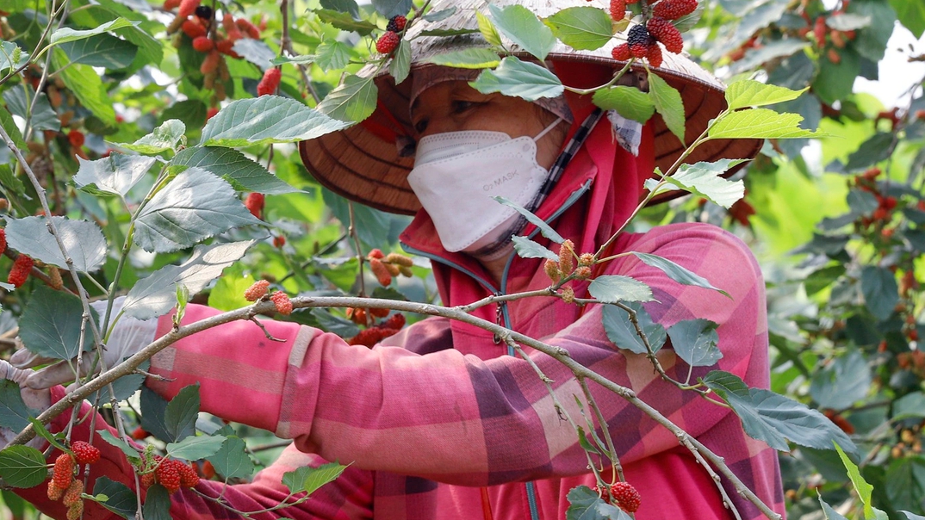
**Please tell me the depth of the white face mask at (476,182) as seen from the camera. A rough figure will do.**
164 centimetres from the camera.

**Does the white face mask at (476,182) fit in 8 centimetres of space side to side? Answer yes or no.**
No.

